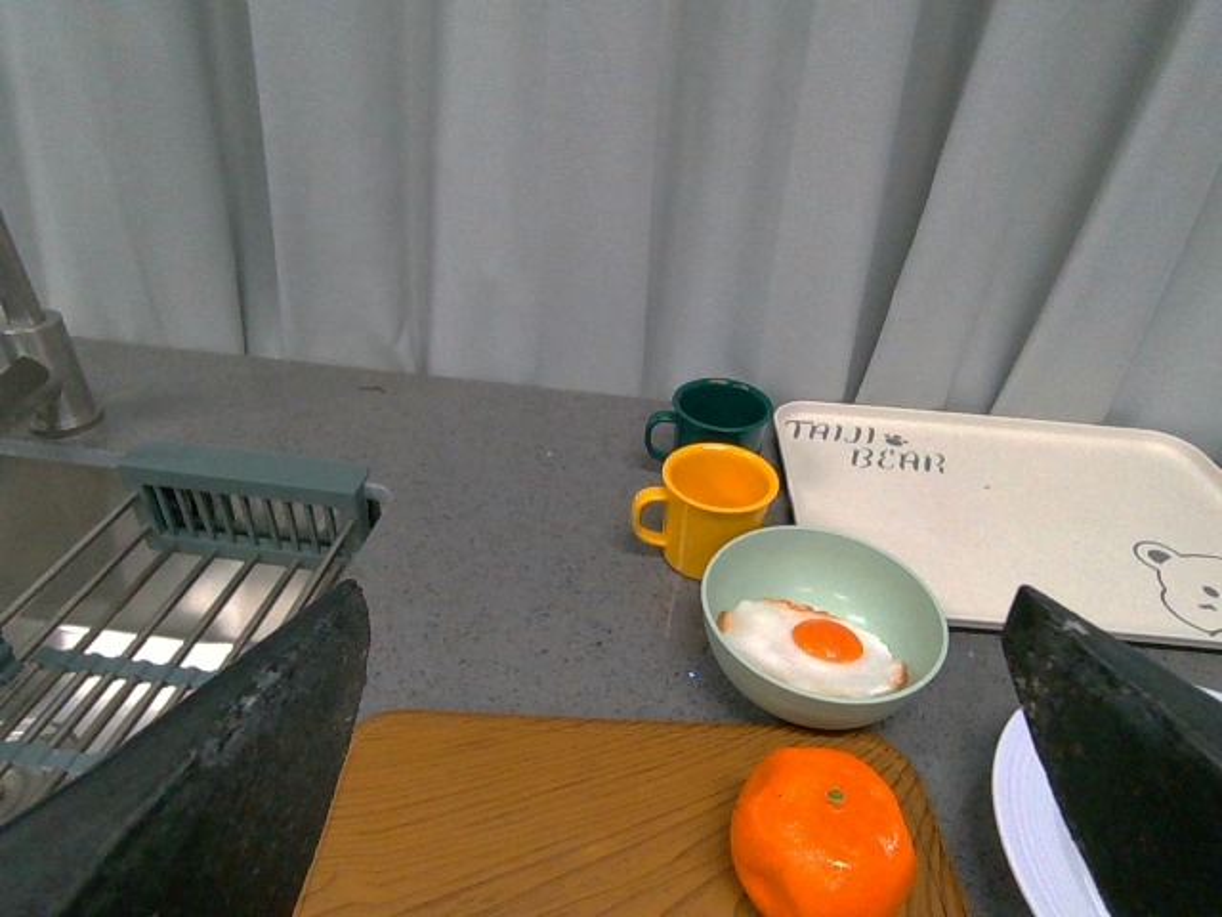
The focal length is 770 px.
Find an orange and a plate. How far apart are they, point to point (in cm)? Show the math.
Orange: pixel (821, 833), depth: about 29.7 cm
Plate: pixel (1032, 831), depth: about 34.5 cm
Offset across the image: about 11.2 cm
Depth offset = 34.5 - 29.7 = 4.8 cm
Distance = sqrt(offset across the image^2 + depth offset^2) = sqrt(11.2^2 + 4.8^2) = 12.2 cm
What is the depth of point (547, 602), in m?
0.485
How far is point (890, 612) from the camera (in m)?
0.445
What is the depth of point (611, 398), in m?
0.725
